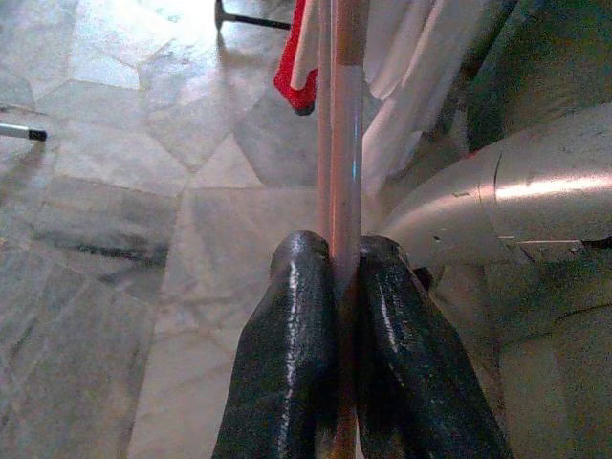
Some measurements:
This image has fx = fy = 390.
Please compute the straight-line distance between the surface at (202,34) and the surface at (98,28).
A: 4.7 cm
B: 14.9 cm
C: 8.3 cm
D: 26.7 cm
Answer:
D
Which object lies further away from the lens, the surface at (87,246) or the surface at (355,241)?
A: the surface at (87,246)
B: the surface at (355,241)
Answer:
A
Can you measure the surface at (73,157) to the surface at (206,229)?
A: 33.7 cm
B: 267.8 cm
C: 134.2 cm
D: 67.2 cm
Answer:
A
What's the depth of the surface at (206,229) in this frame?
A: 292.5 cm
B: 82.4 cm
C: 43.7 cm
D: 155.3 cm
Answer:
B
